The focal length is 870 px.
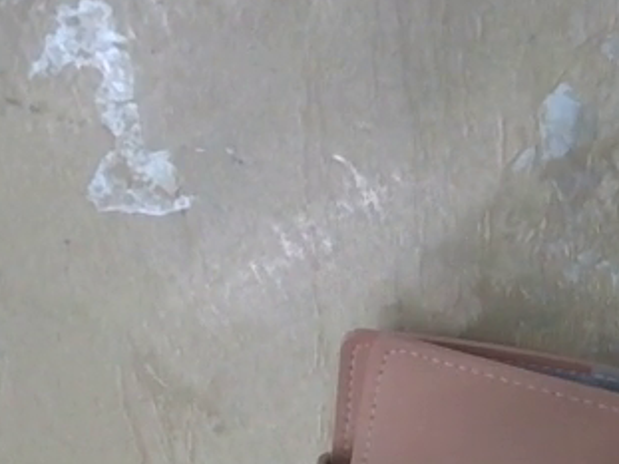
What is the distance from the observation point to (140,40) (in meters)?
0.225

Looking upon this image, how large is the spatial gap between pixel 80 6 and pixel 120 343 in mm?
93

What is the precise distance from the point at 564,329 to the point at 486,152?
44 millimetres

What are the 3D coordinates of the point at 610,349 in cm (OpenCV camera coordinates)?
(6.9, 2.7, 19.3)

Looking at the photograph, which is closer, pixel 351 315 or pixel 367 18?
pixel 367 18

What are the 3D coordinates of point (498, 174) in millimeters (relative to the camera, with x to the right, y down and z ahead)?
(43, -13, 194)

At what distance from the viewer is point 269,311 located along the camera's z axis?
0.752 feet

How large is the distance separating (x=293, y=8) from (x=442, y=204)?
0.057m

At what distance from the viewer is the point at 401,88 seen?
19.9cm

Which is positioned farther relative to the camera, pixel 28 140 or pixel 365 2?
pixel 28 140

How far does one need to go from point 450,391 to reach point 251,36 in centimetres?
9.6

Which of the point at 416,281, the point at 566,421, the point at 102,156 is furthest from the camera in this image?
the point at 102,156

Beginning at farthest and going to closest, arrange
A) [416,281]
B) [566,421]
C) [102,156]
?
[102,156] > [416,281] > [566,421]

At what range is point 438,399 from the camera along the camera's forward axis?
0.192 meters

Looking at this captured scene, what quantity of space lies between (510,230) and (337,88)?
0.171 ft

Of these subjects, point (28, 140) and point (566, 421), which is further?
point (28, 140)

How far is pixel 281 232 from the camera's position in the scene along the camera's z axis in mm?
222

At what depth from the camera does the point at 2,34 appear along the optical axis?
9.57 inches

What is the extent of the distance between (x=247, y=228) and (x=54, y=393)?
0.094 m

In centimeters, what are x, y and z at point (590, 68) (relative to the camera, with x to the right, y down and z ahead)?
(5.8, -3.4, 18.1)

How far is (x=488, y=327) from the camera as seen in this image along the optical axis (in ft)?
0.669

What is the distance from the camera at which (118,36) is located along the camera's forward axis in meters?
0.228

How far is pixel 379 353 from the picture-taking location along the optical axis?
0.193 m
